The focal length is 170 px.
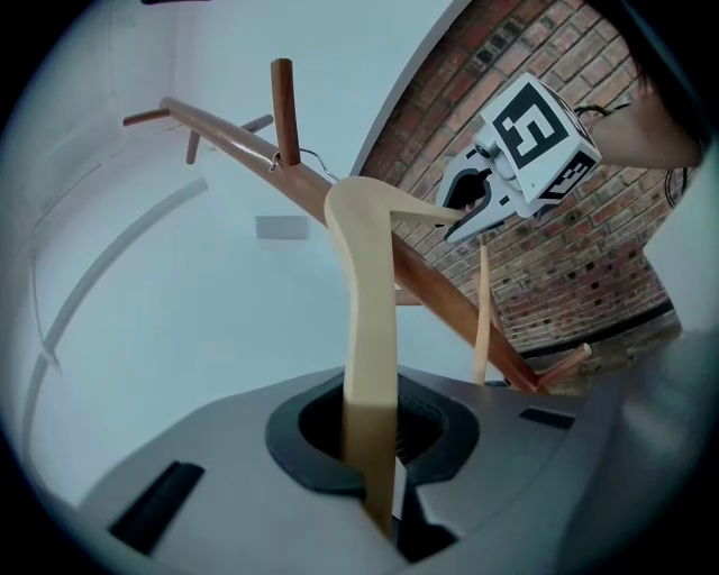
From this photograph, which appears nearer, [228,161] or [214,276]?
[214,276]

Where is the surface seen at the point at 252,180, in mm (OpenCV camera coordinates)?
(-500, -486, 627)

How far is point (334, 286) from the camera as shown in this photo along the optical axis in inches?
27.79

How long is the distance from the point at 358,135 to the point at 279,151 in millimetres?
432

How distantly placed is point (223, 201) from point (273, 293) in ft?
1.906

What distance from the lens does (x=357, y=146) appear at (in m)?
0.424

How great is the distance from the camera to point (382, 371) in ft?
0.256

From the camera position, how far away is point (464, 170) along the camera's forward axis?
16.0cm

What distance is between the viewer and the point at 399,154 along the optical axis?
0.491 meters

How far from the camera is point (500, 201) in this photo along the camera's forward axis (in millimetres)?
138

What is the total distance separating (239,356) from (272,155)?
1.977 feet

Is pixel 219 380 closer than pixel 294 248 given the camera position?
Yes

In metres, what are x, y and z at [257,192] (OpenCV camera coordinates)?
(-0.441, -0.398, 0.605)

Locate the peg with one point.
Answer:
(285, 96)

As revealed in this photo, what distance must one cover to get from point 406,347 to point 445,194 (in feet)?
1.912

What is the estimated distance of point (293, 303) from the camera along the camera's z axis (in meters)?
0.617

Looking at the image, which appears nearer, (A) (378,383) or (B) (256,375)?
(A) (378,383)

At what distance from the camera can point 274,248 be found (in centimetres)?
67.4
